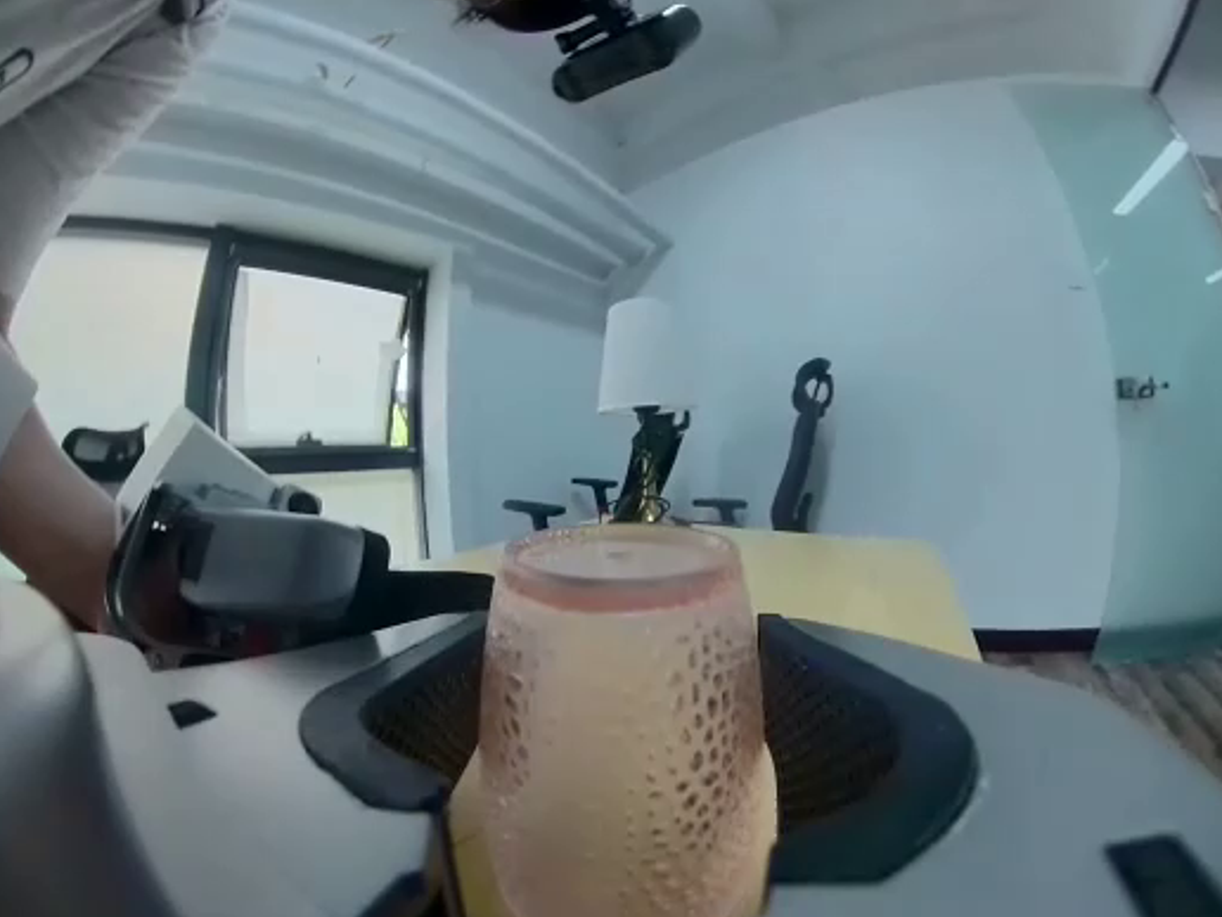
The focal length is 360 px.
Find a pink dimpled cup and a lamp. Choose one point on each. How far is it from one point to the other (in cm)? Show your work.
Pink dimpled cup: pixel (621, 683), depth: about 6.1 cm
Lamp: pixel (647, 380), depth: about 50.1 cm
Difference across the image: about 14.2 cm
Depth difference = 50.1 - 6.1 = 44.0 cm
Total distance = sqrt(difference across the image^2 + depth difference^2) = sqrt(14.2^2 + 44.0^2) = 46.2 cm
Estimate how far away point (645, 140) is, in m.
1.92
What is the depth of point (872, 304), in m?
1.20
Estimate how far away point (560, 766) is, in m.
0.06
